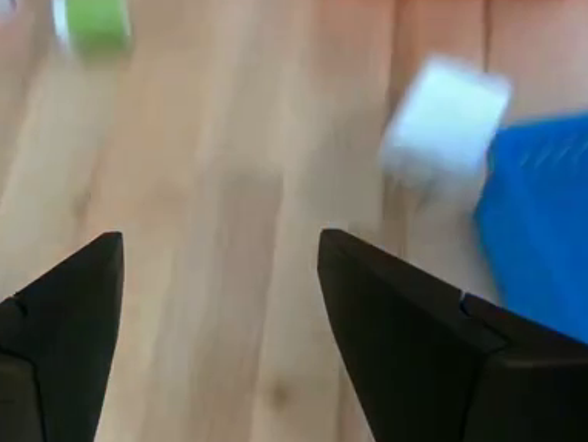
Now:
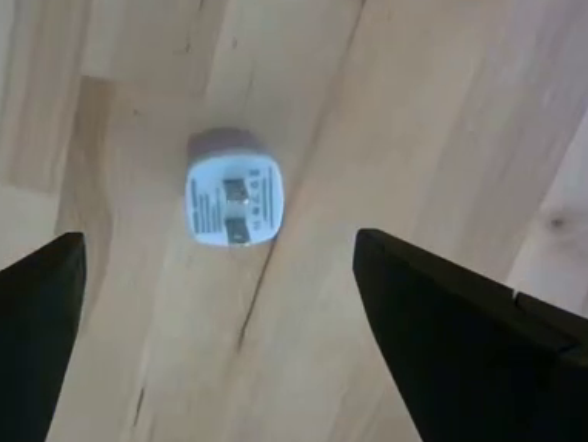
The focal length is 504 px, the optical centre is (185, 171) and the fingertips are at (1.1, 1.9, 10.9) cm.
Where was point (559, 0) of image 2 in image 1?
[223, 212]
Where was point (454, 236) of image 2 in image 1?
[184, 413]
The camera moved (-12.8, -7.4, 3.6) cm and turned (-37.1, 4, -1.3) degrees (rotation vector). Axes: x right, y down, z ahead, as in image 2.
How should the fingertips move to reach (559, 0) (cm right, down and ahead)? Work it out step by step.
In image 1: (223, 212)
Lens distortion: small
With the camera's turn undone = (223, 212) rotated by (37.1, -4, 1.3) degrees = (193, -148)
Parallax in x = 193 - 559 = -366 px
Pixels from centre = 193 - 185 = 8 px
Depth = (focal length * move right - pixels from centre * move ahead) / parallax = (504 * (-12.8) - 8 * 3.6) / (-366) = (-6451.2 - 28.8) / (-366) = -6480 / (-366) = 17.7 cm
Right of the camera ≈ 13.3 cm
Down from the camera ≈ -6.1 cm
Offset = (right, down, depth) - fingertips = (13.3, -6.1, 17.7) - (1.1, 1.9, 10.9) = (12.2, -8.0, 6.8) cm
Is that point where the fingertips would close? no
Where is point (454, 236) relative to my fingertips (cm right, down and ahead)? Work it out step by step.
In image 1: (184, 413)
Lens distortion: small
With the camera's turn undone = (184, 413) rotated by (37.1, -4, 1.3) degrees = (148, 68)
Parallax in x = 148 - 454 = -306 px
Pixels from centre = 148 - 185 = -37 px
Depth = (focal length * move right - pixels from centre * move ahead) / parallax = (504 * (-12.8) - (-37) * 3.6) / (-306) = (-6451.2 - (-133.2)) / (-306) = -6318 / (-306) = 20.6 cm
Right of the camera ≈ 11.1 cm
Down from the camera ≈ 2.7 cm
Offset = (right, down, depth) - fingertips = (11.1, 2.7, 20.6) - (1.1, 1.9, 10.9) = (10.0, 0.8, 9.7) cm
Is that point where the fingertips would close? no
